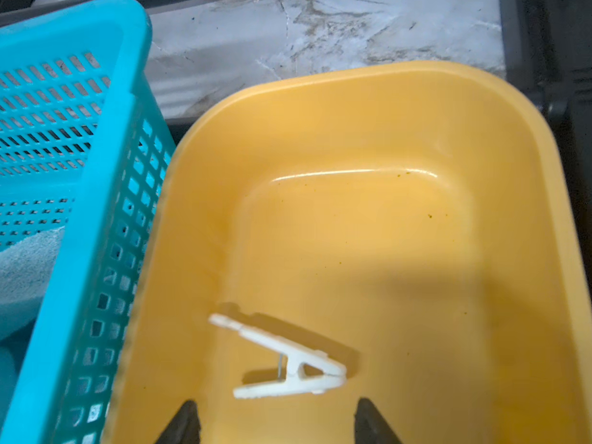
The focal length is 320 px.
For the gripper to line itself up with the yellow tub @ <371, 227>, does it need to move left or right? Right
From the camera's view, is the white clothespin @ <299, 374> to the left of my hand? No
